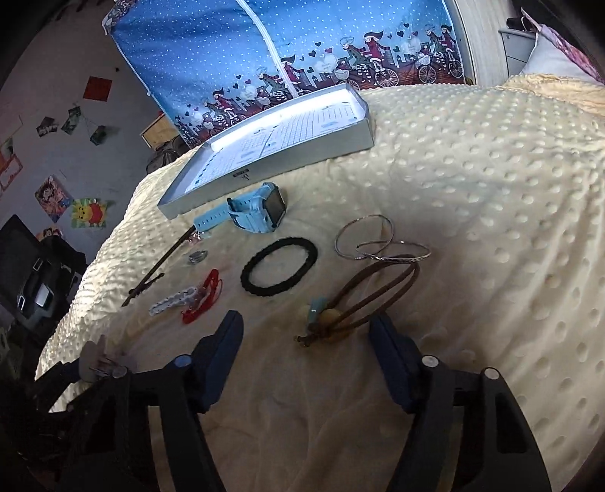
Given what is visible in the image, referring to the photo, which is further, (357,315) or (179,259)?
(179,259)

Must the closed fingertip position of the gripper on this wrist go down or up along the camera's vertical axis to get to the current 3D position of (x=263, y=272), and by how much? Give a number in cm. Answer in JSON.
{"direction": "up", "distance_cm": 2.4}

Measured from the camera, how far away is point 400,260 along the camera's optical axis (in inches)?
5.25

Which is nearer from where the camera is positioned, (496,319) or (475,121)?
(496,319)

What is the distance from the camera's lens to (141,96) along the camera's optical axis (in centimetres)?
173.0

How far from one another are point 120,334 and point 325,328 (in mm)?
198

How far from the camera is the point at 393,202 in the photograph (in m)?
0.174

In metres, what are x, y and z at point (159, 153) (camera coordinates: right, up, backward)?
(-1.009, 0.710, -1.272)

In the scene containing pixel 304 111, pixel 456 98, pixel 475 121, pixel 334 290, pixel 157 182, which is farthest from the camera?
pixel 157 182

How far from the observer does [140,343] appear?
15.6 cm

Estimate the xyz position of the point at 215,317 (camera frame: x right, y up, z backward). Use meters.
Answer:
(-0.064, -0.045, -0.154)

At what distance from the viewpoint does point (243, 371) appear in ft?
0.398

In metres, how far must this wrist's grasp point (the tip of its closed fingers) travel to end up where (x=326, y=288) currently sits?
0.024

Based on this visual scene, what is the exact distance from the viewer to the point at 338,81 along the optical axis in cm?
76.1

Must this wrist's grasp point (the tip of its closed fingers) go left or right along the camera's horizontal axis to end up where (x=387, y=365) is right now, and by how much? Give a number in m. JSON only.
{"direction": "right", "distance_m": 0.032}

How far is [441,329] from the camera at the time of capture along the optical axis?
95 mm

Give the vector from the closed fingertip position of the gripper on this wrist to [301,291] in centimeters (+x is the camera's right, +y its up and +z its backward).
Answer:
(-0.3, 1.3, -1.7)

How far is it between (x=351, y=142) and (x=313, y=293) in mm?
183

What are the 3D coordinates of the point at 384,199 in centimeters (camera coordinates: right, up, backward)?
(6.6, 4.6, -18.1)

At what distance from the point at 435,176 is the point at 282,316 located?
169mm

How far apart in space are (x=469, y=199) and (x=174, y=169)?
608 mm

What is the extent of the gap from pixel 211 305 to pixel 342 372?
0.109 meters

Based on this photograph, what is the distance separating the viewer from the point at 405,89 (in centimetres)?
30.1

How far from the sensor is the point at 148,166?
128.5 centimetres

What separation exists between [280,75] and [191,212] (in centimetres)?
83.4

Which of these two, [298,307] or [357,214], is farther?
[357,214]

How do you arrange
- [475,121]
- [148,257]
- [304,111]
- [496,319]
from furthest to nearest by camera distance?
1. [304,111]
2. [148,257]
3. [475,121]
4. [496,319]
